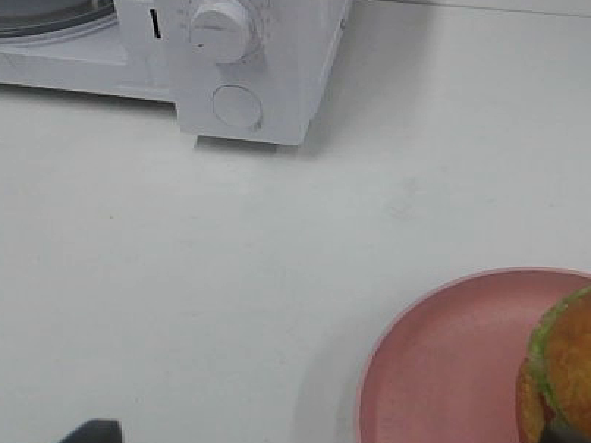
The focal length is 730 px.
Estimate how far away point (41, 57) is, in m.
0.524
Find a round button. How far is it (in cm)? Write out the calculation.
Pixel: (236, 106)
Edge pixels: (213, 107), (261, 107)
Size in the image = 261 - 213 = 48 px
Actual size ≈ 3.4 cm
Depth = focal length * actual size / size in the image = 730 * 3.4 / 48 = 51.7 cm
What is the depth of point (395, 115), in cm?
56.3
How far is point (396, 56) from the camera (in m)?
0.614
